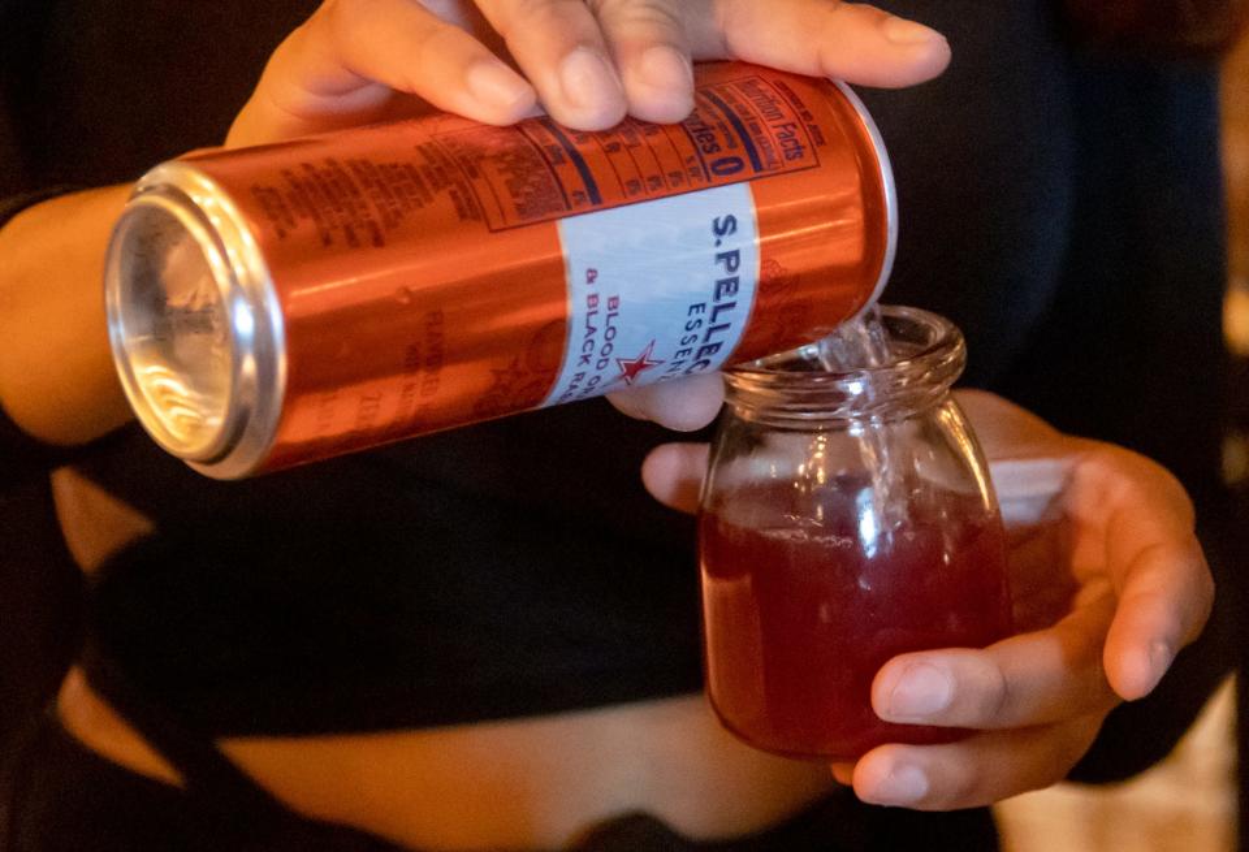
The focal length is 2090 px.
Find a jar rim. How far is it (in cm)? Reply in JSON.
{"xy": [855, 385], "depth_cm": 42.1}
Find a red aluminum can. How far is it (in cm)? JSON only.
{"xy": [489, 264], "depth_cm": 34.9}
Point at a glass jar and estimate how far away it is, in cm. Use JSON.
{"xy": [843, 537], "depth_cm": 42.2}
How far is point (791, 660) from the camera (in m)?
0.425
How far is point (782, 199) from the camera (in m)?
0.371
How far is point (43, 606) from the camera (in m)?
0.504
